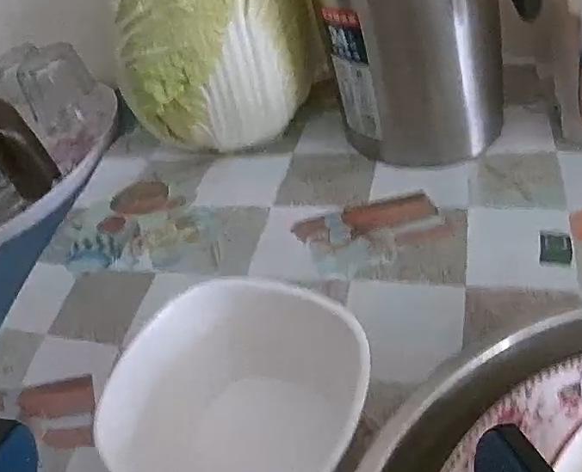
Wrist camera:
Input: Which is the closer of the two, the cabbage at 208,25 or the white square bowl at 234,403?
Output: the white square bowl
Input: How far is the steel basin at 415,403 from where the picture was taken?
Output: 7 inches
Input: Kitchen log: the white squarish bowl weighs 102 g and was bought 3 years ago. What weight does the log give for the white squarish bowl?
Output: 102 g
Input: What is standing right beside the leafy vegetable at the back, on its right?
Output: A shiny metal container with a label is next to it.
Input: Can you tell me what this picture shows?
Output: It shows a checked, patterned surface holding a white squarish bowl, a cabbage, a metal container, part of a round steel basin and part of a blue-and-white container with clear items in it.
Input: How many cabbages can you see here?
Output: There is one cabbage.
